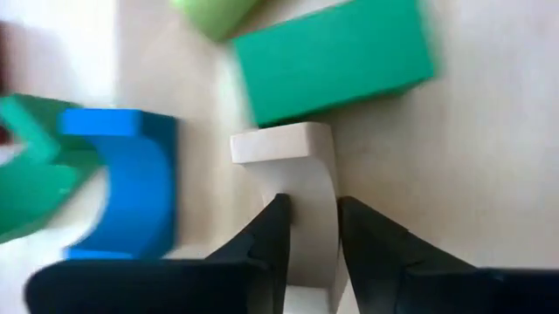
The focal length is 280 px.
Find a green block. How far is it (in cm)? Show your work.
Location: (344, 55)
Edges: (245, 80), (423, 33)
Apparent size = sqrt((423 - 245)**2 + (80 - 33)**2) = 184 px
True size ~ 5.0 cm
Depth = focal length * true size / apparent size = 280 * 5.0 / 184 = 7.6 cm
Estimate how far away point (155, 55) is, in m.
0.117
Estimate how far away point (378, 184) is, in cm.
10.9
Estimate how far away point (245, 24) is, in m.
0.112
